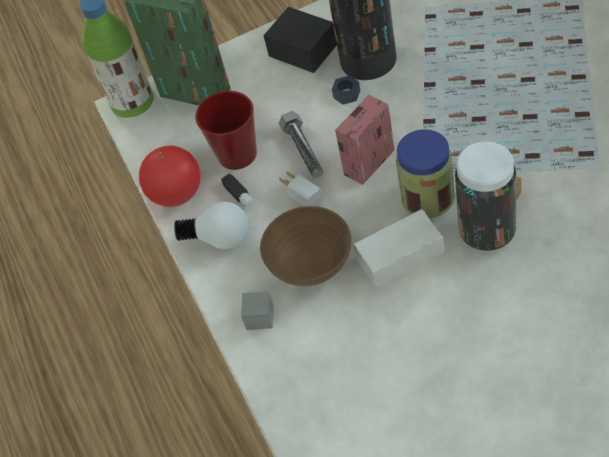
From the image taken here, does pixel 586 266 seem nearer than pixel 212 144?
Yes

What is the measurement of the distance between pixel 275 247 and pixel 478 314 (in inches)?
9.83

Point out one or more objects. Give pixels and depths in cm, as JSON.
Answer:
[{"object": "plug", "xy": [237, 190], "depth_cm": 136.1}, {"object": "block", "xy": [399, 247], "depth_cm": 125.0}]

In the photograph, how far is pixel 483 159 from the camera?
1.19 meters

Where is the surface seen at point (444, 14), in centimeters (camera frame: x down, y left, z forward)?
(-29.1, -19.1, 150.4)

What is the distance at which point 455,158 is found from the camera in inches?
53.31

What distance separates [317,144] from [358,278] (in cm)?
21.5

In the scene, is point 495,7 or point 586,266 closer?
point 586,266

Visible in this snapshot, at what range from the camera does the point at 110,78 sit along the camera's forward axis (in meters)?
1.42

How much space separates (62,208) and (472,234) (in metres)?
1.36

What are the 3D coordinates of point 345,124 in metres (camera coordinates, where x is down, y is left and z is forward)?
(-0.122, -0.049, 1.299)

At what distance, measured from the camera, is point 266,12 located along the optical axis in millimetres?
2666

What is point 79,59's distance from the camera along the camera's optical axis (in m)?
2.67

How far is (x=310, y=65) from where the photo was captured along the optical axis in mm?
1468

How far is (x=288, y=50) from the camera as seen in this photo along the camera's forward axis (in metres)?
1.47

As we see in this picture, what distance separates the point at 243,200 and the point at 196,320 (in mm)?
858

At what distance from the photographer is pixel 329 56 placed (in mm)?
1491

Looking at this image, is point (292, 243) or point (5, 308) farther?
point (5, 308)
